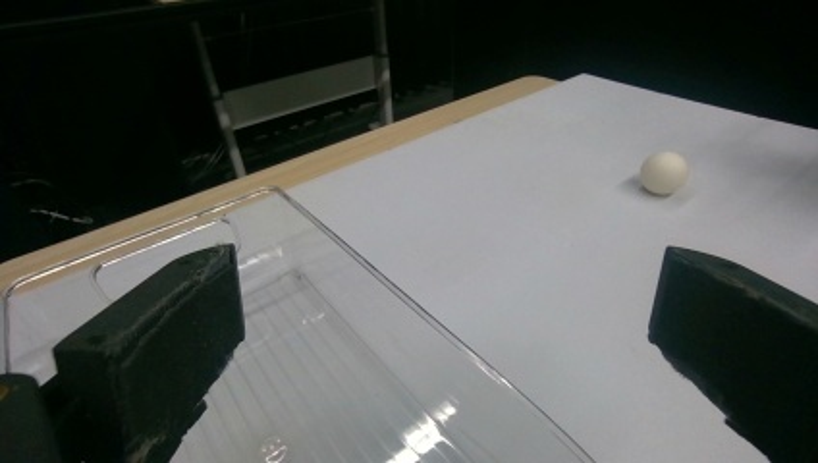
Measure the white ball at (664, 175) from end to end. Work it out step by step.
Real size ≈ 3.8 cm
Opposite edges: (664, 153), (664, 193)
Size in pixels = 193 − 153 = 40 px
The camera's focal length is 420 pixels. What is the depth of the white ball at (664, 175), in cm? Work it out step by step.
Distance = focal length × real size / size in pixels = 420 × 3.8 / 40 = 39.9 cm
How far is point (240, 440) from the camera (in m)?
0.229
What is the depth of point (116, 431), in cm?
5.4
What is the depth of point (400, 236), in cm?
36.9
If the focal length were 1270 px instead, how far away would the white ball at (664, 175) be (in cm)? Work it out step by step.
Distance = focal length × real size / size in pixels = 1270 × 3.8 / 40 = 120.7 cm
